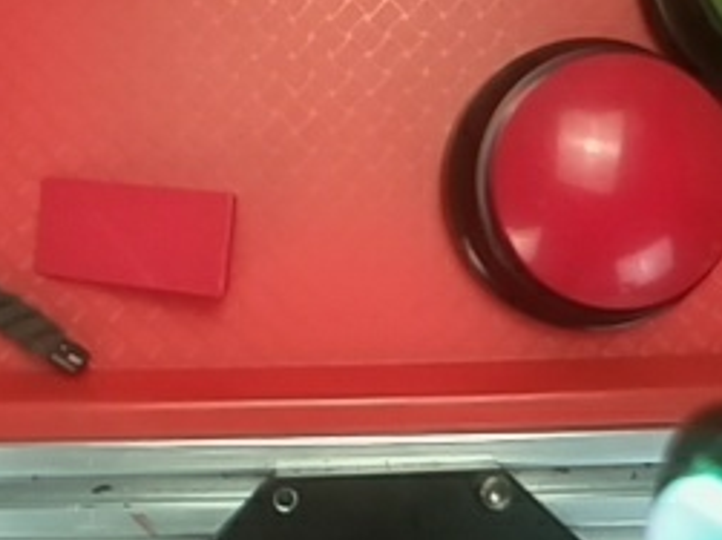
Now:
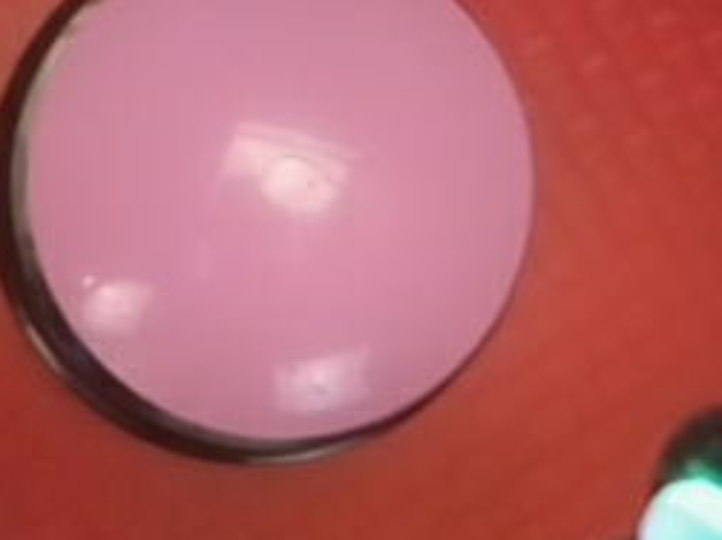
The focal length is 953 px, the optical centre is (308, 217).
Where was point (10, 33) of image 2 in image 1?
out of view
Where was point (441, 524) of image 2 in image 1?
out of view
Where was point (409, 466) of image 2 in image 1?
out of view
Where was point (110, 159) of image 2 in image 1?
out of view
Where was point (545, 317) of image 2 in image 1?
out of view
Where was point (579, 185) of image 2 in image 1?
out of view
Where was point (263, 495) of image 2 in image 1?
out of view
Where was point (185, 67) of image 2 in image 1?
out of view
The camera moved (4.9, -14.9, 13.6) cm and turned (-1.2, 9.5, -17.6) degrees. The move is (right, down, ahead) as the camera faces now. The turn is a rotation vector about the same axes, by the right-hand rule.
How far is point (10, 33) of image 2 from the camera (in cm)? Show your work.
Same point in image 1: out of view, so can't triangulate
Estimated depth ≈ 15.7 cm
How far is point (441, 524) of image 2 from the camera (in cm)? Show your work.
Same point in image 1: out of view, so can't triangulate
Estimated depth ≈ 16.9 cm
